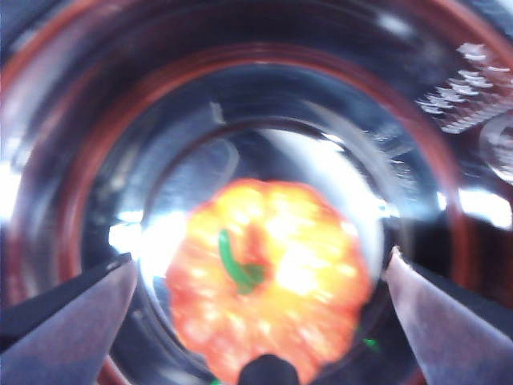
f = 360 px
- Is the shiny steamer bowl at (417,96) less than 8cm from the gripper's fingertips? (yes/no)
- No
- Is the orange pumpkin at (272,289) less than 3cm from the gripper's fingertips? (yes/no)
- Yes
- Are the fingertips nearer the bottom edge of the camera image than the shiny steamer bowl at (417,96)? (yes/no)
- Yes
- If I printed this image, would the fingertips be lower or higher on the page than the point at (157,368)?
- Higher
